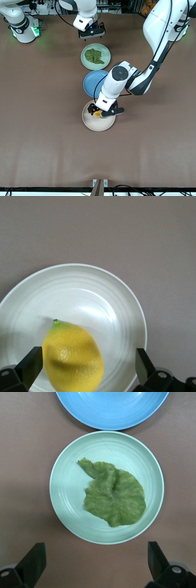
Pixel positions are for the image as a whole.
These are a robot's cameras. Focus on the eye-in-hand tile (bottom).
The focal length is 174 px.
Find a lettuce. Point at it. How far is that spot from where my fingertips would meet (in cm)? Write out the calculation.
Where the fingertips would meet: at (97, 544), depth ≈ 16.4 cm
Lettuce: at (115, 494), depth ≈ 31.0 cm
Forward = object depth − fingertip depth = 31.0 − 16.4 = 14.6 cm
Right of the fingertips ≈ 2.2 cm
Down from the fingertips ≈ -3.7 cm
Total distance = √(forward² + right² + down²) = √(14.6² + 2.2² + (-3.7)²) = 15.2 cm
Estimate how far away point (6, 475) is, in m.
0.339
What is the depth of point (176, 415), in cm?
29.8
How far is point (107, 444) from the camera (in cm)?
30.6
